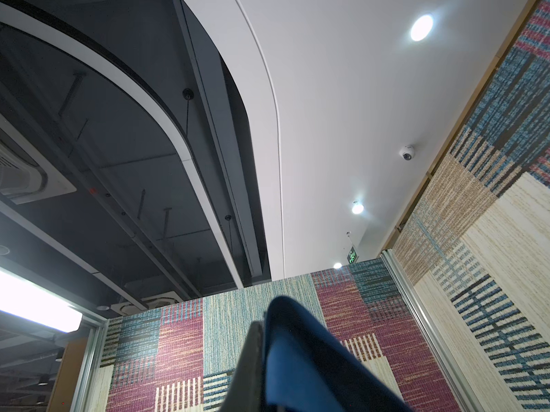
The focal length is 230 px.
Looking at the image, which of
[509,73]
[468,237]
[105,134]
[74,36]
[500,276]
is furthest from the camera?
[105,134]

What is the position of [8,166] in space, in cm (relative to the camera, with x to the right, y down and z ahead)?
(-182.2, -25.2, 151.5)

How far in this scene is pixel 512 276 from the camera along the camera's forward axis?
46.1 cm

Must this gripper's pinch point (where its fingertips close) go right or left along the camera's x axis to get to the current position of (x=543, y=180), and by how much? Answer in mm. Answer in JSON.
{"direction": "right", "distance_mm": 426}

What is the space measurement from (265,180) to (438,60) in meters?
1.456

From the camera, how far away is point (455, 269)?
0.588 m

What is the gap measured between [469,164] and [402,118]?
162.6 cm

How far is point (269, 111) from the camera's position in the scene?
1.589 m

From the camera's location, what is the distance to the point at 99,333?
2.445 ft

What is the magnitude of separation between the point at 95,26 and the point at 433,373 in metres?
2.766

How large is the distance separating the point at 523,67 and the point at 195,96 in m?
2.381

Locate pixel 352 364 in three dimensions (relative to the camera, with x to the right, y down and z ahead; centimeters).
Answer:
(2.6, 5.0, 8.0)

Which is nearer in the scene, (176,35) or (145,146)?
(176,35)

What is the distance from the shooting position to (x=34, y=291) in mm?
538

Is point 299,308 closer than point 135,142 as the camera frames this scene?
Yes

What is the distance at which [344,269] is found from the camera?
85.6 cm

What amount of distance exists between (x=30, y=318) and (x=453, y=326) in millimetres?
1053

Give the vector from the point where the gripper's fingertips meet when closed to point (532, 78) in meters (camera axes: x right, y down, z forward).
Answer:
(0.394, -0.231, 0.269)

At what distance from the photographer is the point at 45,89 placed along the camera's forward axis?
1.929 meters

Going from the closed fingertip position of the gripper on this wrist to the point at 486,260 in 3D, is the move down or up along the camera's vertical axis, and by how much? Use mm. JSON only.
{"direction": "down", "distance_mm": 57}

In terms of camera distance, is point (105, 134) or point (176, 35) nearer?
point (176, 35)

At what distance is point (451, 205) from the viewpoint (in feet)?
1.824

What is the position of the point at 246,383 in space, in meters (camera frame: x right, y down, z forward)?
(-0.008, 0.046, 0.065)

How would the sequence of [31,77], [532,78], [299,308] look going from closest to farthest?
1. [299,308]
2. [532,78]
3. [31,77]

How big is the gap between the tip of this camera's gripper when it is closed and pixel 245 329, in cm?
73.3

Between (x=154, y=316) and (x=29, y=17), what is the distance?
1383 millimetres

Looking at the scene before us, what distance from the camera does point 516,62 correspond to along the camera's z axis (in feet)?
1.240
